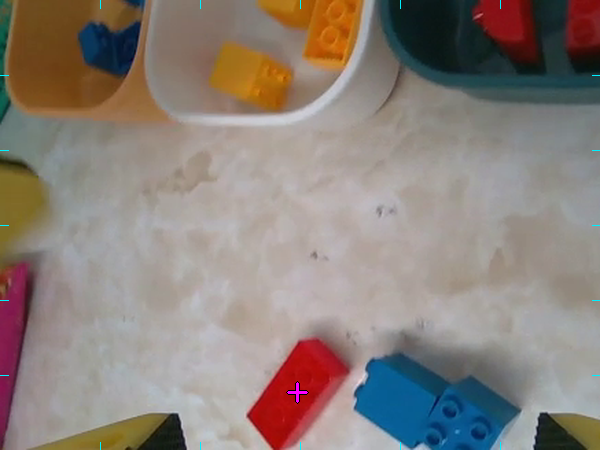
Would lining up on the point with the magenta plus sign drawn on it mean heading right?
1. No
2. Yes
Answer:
1
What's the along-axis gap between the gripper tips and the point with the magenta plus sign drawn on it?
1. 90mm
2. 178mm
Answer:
2
